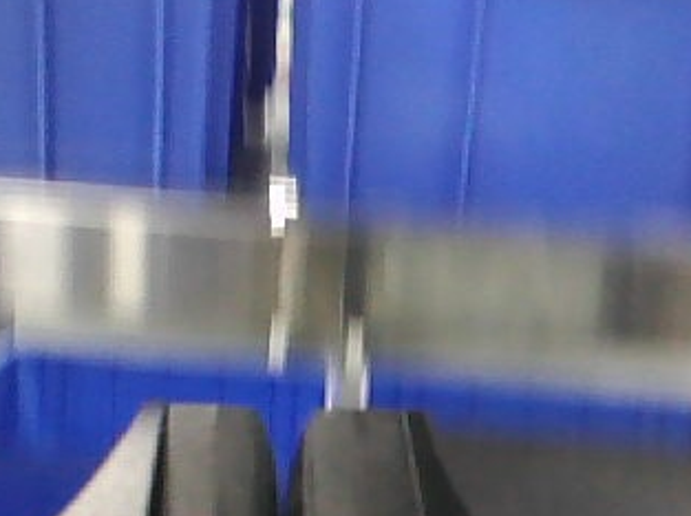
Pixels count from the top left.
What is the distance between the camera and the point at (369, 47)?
58.9 cm
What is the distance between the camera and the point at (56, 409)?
104.6 cm
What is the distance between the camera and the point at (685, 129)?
60.9 cm
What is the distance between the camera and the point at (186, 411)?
11.6 cm
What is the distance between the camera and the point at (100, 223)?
57.2 cm
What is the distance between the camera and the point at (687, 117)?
60.8 cm
